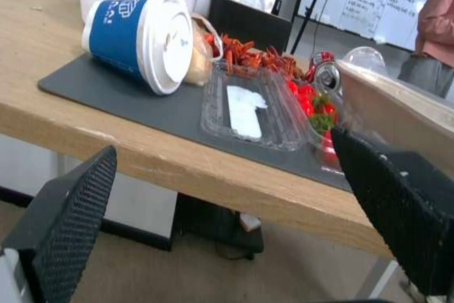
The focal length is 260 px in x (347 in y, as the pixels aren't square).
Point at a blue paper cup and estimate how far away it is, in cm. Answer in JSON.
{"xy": [140, 36], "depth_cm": 24.9}
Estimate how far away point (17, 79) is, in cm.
23.5
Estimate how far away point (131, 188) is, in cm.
98.9
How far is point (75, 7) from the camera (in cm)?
50.0
